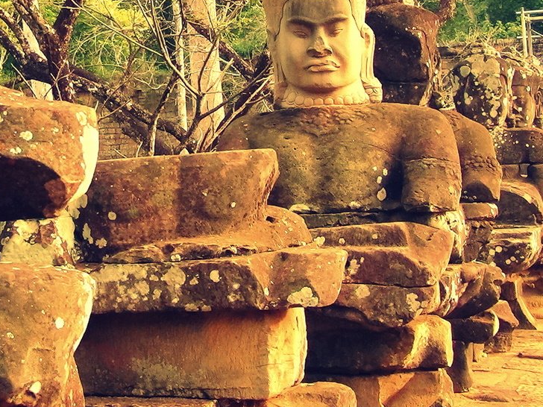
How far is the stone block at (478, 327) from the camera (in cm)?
673.8
